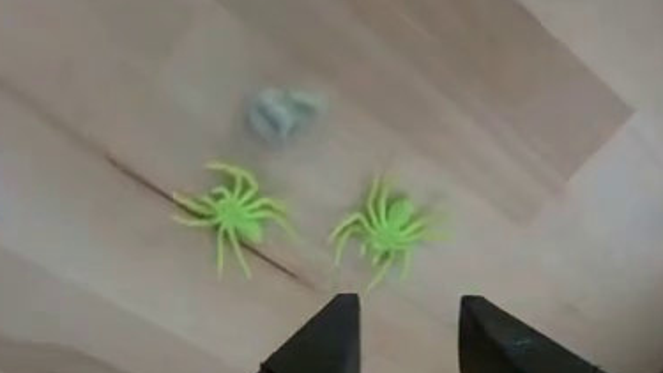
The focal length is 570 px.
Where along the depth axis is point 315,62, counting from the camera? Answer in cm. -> 14.4cm
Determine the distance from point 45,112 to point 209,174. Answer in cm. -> 4.3cm
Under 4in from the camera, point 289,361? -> Yes
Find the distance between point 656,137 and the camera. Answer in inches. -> 5.9in
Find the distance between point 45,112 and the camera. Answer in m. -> 0.150m
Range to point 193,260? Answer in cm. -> 16.7cm
